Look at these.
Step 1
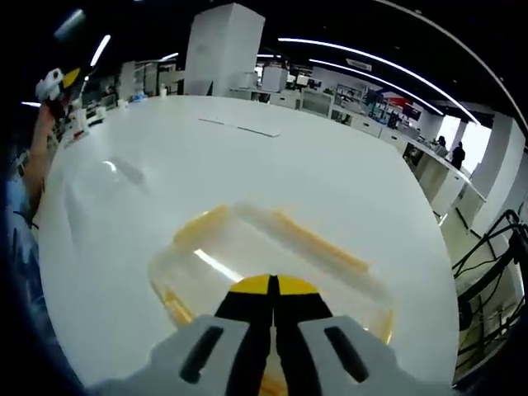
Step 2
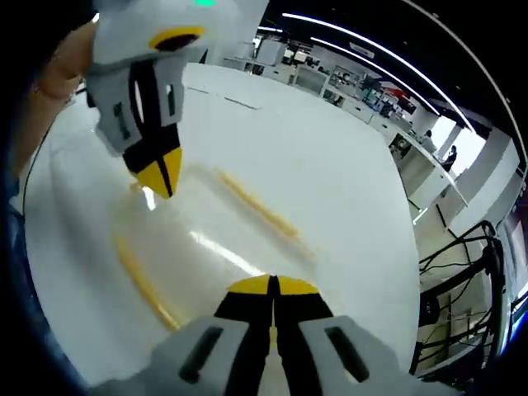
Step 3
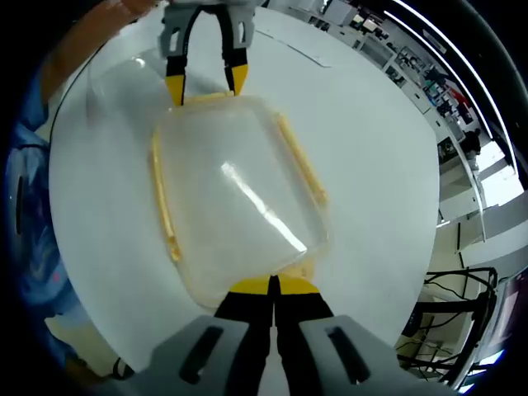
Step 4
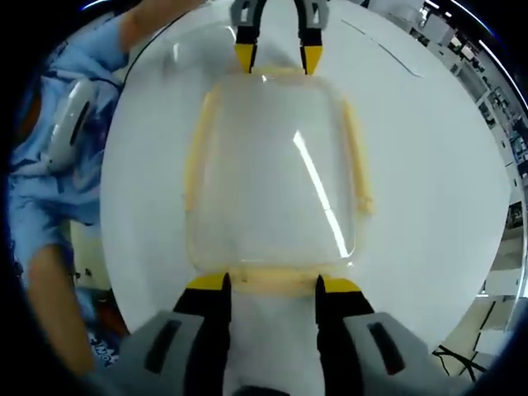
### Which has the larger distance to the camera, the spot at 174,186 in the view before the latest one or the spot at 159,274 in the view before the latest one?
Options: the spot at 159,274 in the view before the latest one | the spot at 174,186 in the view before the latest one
the spot at 174,186 in the view before the latest one

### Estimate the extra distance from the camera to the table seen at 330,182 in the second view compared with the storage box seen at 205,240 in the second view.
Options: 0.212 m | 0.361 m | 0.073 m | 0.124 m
0.124 m

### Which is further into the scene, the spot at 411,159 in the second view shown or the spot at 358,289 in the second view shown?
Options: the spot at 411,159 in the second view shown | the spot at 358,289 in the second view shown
the spot at 411,159 in the second view shown

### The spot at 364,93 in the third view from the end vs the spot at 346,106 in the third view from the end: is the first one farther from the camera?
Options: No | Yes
Yes

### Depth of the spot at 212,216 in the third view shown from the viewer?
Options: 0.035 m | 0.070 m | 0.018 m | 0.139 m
0.139 m

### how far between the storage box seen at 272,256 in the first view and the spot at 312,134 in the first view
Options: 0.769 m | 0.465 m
0.465 m

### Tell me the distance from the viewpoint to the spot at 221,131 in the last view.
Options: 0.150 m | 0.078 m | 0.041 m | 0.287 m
0.150 m

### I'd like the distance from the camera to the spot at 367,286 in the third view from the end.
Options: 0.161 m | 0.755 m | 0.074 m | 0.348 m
0.161 m

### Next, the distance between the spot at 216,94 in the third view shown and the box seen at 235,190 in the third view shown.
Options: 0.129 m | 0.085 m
0.129 m

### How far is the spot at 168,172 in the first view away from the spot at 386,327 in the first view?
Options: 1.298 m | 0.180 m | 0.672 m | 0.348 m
0.348 m

